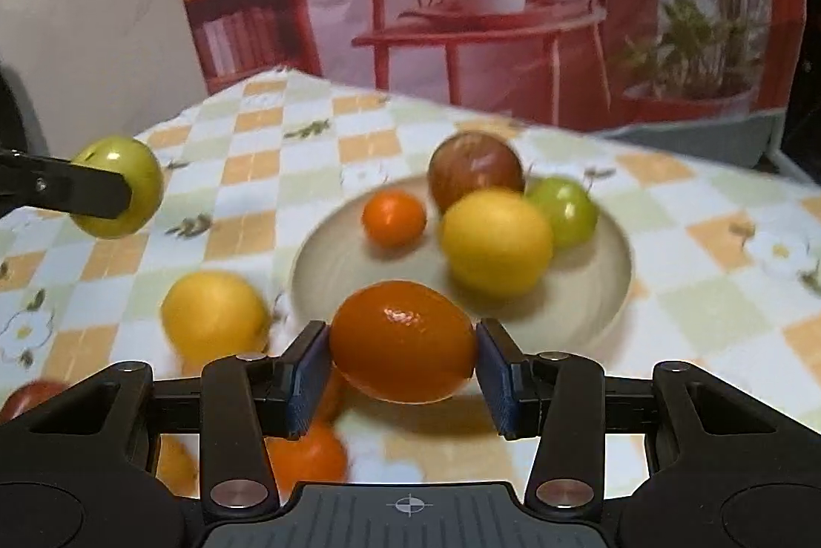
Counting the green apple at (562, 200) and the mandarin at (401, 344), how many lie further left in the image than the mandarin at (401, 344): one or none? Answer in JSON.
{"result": "none"}

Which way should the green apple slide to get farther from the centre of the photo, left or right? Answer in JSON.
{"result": "right"}

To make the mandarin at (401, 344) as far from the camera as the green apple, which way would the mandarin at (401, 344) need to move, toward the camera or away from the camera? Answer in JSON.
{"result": "away from the camera"}

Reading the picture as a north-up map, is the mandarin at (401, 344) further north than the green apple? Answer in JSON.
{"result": "no"}

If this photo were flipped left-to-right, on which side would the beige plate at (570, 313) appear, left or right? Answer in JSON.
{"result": "left"}

